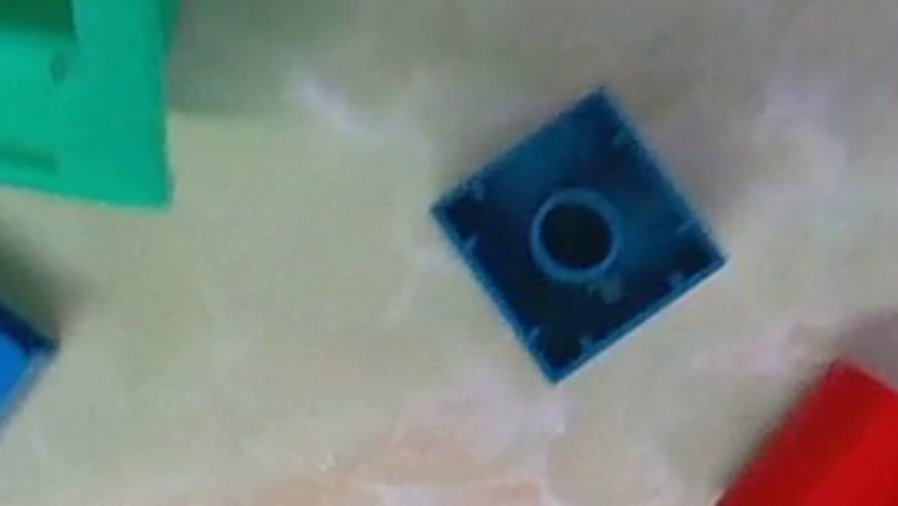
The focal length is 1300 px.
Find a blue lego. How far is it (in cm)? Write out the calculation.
Position in the image: (577, 231)
Opposite edges: (514, 146), (637, 320)
Span in the image = √((637 - 514)² + (320 - 146)²) = 213 px
True span ≈ 3.1 cm
Depth = focal length · true span / span in the image = 1300 · 3.1 / 213 = 18.9 cm
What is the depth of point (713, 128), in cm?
21.3
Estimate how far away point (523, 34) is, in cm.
21.7
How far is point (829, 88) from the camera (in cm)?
21.3
